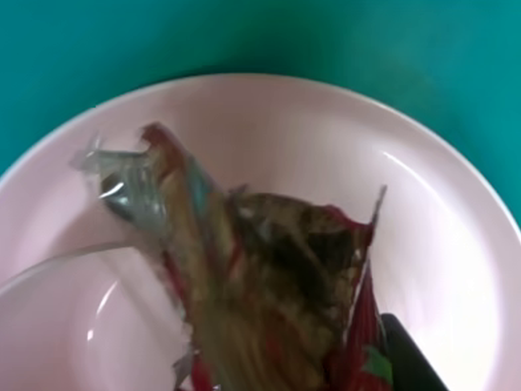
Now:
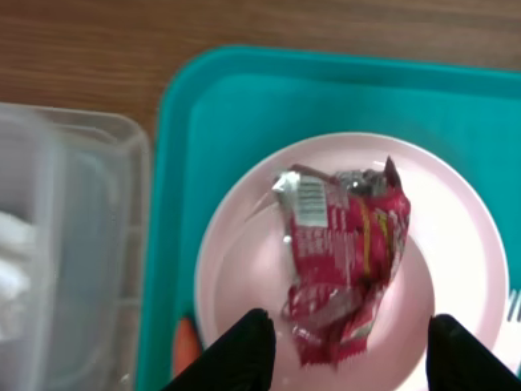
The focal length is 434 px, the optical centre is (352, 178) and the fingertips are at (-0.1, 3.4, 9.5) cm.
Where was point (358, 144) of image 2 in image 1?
[264, 95]
